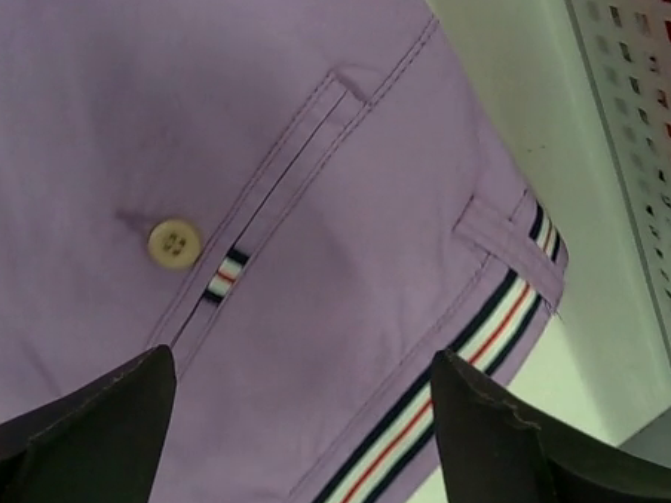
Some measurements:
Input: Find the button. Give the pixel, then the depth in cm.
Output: <174, 242>, 17.7 cm
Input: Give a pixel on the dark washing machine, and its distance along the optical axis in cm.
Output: I don't see a dark washing machine.
